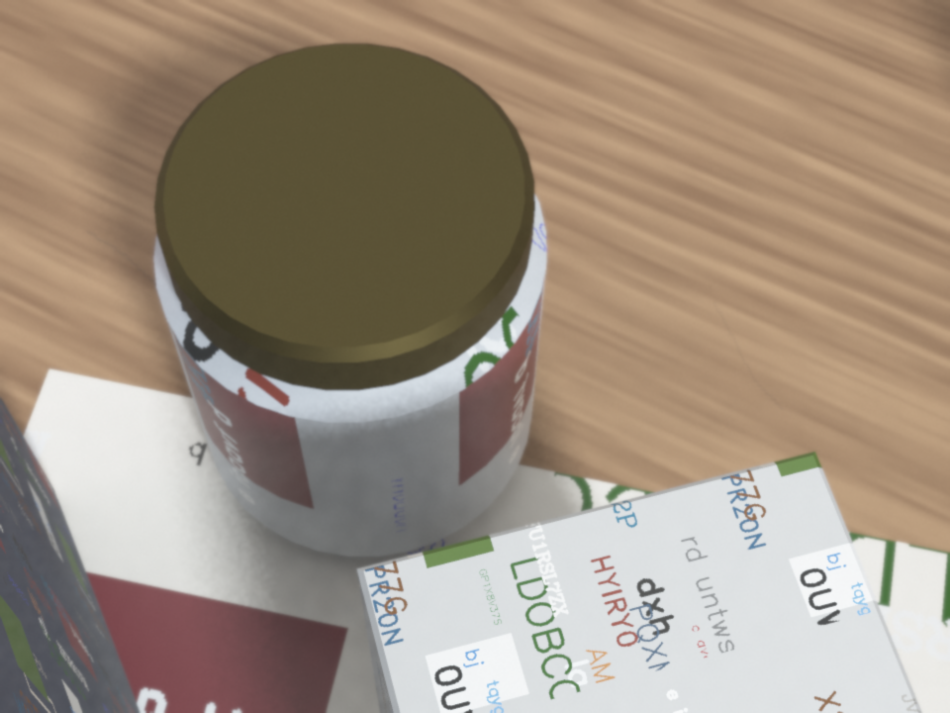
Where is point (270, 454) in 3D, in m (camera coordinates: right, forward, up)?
(-0.040, 0.313, -0.019)

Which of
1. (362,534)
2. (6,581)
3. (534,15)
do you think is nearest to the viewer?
(6,581)

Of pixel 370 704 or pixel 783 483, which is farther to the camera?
pixel 370 704

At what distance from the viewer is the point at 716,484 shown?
0.219 m

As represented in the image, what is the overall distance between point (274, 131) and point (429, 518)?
3.67 inches

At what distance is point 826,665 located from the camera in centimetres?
20.7

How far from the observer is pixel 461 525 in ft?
1.166

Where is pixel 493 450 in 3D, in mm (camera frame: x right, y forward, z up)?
(4, 334, -20)

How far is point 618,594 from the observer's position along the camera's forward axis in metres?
0.211

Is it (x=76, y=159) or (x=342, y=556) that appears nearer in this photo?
(x=342, y=556)

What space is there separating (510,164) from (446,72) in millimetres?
24

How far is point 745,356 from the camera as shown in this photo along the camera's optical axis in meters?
0.386

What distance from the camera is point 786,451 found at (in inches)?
14.73

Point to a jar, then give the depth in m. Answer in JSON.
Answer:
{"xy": [354, 293], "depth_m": 0.281}

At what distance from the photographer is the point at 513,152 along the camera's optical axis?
296 mm

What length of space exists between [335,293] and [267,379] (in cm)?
2.3

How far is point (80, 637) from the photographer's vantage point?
0.906ft

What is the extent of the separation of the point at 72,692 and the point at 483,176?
12.0 cm
